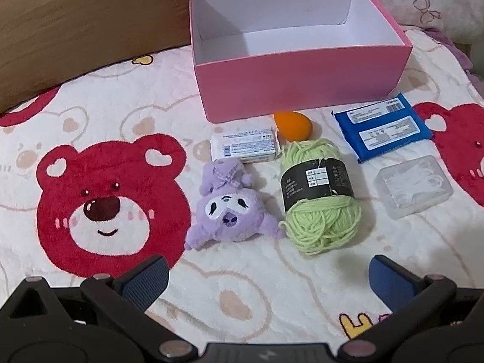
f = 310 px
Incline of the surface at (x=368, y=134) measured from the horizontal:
3 deg
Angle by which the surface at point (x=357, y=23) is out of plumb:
4 deg
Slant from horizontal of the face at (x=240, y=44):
2 deg
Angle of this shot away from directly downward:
28 deg
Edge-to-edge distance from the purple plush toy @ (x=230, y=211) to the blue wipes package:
13.7 cm
